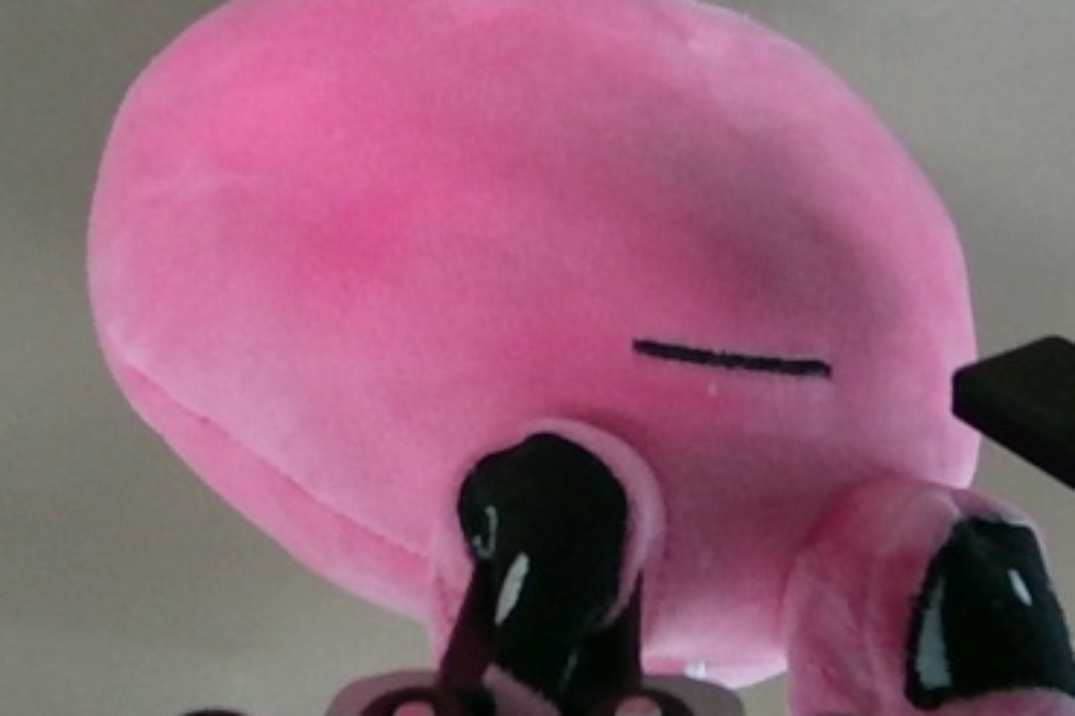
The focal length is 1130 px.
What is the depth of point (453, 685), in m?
0.13
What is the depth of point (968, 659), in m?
0.15
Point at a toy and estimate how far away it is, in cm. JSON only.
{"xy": [508, 263], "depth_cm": 17.8}
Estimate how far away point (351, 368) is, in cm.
18.1
